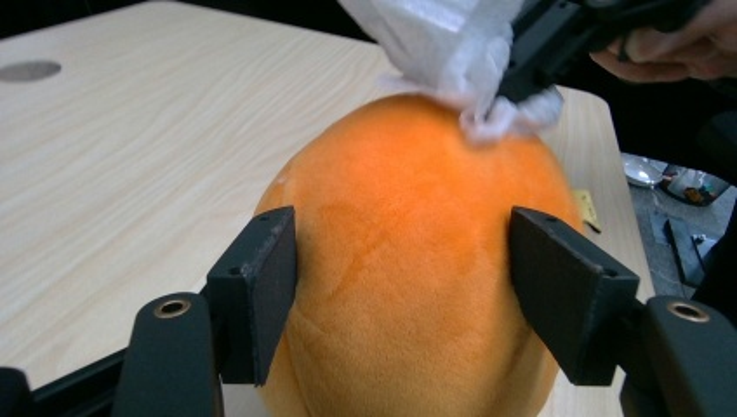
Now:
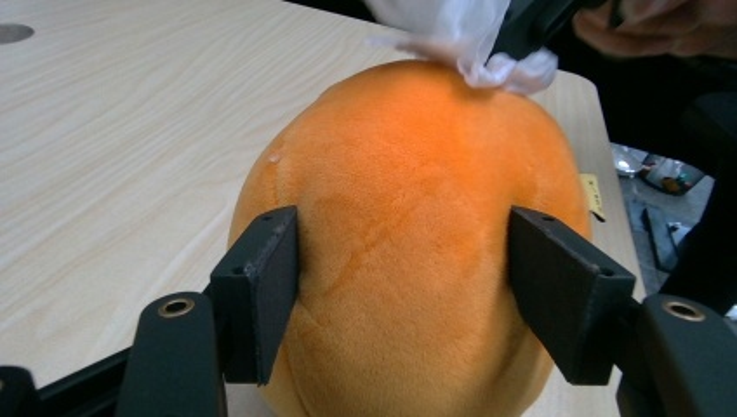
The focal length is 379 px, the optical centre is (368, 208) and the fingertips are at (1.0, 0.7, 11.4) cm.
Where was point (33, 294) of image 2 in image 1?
[55, 330]
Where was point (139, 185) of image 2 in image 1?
[156, 217]
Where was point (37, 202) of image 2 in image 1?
[61, 236]
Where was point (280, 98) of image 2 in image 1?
[292, 126]
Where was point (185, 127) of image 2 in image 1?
[200, 158]
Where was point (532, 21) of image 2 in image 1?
[537, 66]
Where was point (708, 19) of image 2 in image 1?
[726, 48]
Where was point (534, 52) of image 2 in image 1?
[537, 96]
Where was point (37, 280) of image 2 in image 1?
[58, 316]
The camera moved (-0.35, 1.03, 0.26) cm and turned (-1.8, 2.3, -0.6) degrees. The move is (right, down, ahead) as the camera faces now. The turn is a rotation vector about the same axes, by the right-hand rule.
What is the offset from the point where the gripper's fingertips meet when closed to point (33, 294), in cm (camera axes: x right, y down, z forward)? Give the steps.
Match in image 1: (55, 330)
Lens distortion: small
With the camera's turn undone = (55, 330) rotated by (1.8, -2.3, 0.6) degrees = (30, 318)
Disparity in y = 318 - 294 = 24 px
Pixels from centre = 318 - 208 = 110 px
Depth = (focal length * move down - pixels from centre * move ahead) / disparity = (379 * 1.03 - 110 * 0.26) / 24 = (390.37 - 28.6) / 24 = 361.77 / 24 = 15.1 cm
Right of the camera = (x - centre x) * depth / focal length = (33 - 368) * 15.1 / 379 = -13.3 cm
Down from the camera = (y - centre y) * depth / focal length = (294 - 208) * 15.1 / 379 = 3.4 cm
From the fingertips = (right, down, depth) - fingertips = (-13.3, 3.4, 15.1) - (1.0, 0.7, 11.4) = (-14.3, 2.7, 3.7) cm
Is that point where the fingertips would close? no
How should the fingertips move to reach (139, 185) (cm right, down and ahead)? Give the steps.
Match in image 1: (156, 217)
Lens distortion: small
With the camera's turn undone = (156, 217) rotated by (1.8, -2.3, 0.6) degrees = (136, 203)
Disparity in y = 203 - 185 = 18 px
Pixels from centre = 203 - 208 = -5 px
Depth = (focal length * move down - pixels from centre * move ahead) / disparity = (379 * 1.03 - (-5) * 0.26) / 18 = (390.37 - (-1.3)) / 18 = 391.67 / 18 = 21.8 cm
Right of the camera = (x - centre x) * depth / focal length = (139 - 368) * 21.8 / 379 = -13.2 cm
Down from the camera = (y - centre y) * depth / focal length = (185 - 208) * 21.8 / 379 = -1.3 cm
From the fingertips = (right, down, depth) - fingertips = (-13.2, -1.3, 21.8) - (1.0, 0.7, 11.4) = (-14.2, -2.0, 10.4) cm
Is that point where the fingertips would close? no
